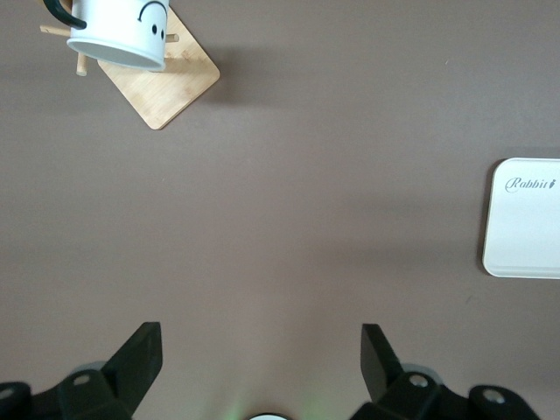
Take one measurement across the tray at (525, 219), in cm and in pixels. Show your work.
Physical span: about 22.5 cm
Opposite edges: (520, 157), (520, 277)
Span in pixels = 277 - 157 = 120 px
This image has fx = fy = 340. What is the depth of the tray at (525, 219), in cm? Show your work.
Depth = focal length * physical span / span in pixels = 340 * 22.5 / 120 = 63.8 cm
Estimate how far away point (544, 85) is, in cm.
58.5
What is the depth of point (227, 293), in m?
0.666
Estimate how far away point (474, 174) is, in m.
0.614
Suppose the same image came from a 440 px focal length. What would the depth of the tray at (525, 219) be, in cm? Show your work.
Depth = focal length * physical span / span in pixels = 440 * 22.5 / 120 = 82.5 cm
